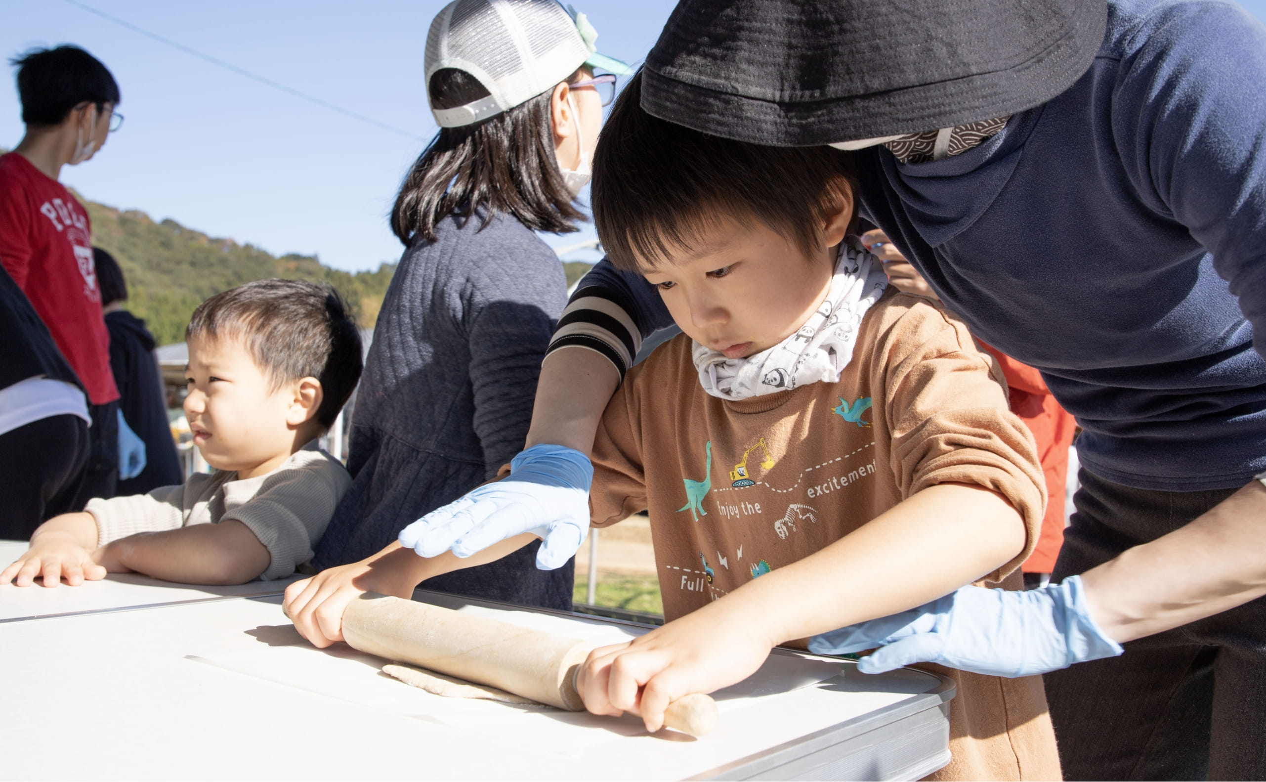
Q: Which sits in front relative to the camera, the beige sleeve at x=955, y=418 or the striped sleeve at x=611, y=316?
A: The beige sleeve is nearer.
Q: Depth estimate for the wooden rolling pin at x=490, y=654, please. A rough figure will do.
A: I'd estimate 85 cm.
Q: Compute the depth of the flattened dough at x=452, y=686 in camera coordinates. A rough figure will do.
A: It's roughly 87 cm from the lens.
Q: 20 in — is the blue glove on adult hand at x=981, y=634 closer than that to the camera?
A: Nope.
